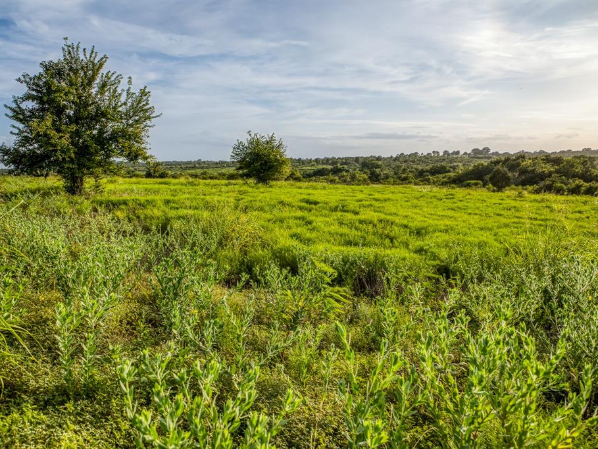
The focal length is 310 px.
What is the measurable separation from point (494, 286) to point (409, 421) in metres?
2.60

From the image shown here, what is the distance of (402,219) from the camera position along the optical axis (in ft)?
41.4

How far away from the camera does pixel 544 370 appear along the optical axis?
69.1 inches

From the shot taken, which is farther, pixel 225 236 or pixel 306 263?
pixel 225 236

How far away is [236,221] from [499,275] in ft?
20.5

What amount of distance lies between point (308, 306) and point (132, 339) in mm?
2112

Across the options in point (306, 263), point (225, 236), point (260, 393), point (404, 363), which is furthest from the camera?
point (225, 236)

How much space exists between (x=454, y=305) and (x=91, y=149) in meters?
18.5

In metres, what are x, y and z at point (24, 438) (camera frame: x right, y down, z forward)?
(-1.86, 1.46, 2.05)

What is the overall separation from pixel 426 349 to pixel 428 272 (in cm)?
382

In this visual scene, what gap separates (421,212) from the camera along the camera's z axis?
586 inches

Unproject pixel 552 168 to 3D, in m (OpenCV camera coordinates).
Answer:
(43.00, -9.54, 55.47)

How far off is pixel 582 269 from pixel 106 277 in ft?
19.5

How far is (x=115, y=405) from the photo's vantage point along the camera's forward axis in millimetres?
2395

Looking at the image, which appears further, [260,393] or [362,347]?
[362,347]

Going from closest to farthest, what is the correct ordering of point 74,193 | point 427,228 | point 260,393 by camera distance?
point 260,393 → point 427,228 → point 74,193

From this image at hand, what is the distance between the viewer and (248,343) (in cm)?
364

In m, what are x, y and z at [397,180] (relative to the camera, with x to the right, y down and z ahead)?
(18.20, -8.13, 59.48)

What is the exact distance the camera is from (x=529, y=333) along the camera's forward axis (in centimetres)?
419

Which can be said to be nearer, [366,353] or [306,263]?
[366,353]

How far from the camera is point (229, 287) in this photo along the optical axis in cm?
590

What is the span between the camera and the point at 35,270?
438 centimetres

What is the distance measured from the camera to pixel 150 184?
25260 mm
